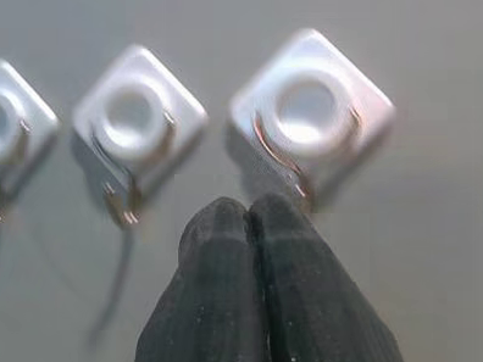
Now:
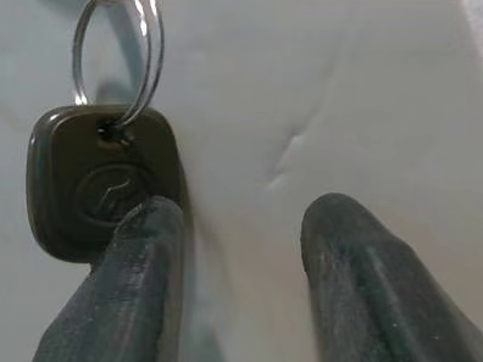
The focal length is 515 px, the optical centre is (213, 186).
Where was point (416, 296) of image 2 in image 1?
on the gripper
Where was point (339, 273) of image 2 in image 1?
on the gripper
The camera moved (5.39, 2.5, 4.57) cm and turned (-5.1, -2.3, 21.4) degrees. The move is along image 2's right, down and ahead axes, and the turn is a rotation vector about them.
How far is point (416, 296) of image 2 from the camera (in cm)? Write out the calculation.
Match in image 1: it moves with the camera, so can't triangulate
Estimated depth ~ 6.6 cm
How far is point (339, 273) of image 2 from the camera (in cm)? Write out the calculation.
Match in image 1: it moves with the camera, so can't triangulate
Estimated depth ~ 8.0 cm
